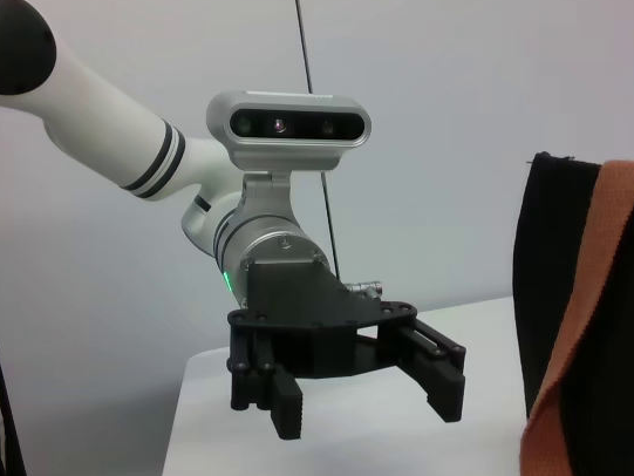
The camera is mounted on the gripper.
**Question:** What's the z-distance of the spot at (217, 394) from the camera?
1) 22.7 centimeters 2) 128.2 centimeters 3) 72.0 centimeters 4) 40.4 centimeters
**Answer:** 3) 72.0 centimeters

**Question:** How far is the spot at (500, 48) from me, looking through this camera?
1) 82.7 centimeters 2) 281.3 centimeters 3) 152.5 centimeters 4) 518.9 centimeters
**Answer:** 1) 82.7 centimeters

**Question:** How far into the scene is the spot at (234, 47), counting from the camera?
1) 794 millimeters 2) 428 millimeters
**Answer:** 1) 794 millimeters

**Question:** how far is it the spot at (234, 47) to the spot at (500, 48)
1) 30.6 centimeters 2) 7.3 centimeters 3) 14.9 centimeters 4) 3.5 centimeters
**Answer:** 1) 30.6 centimeters

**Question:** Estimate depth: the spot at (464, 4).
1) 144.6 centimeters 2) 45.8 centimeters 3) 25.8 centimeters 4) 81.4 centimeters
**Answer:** 4) 81.4 centimeters

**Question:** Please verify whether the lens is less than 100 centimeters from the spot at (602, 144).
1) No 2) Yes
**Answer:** 2) Yes

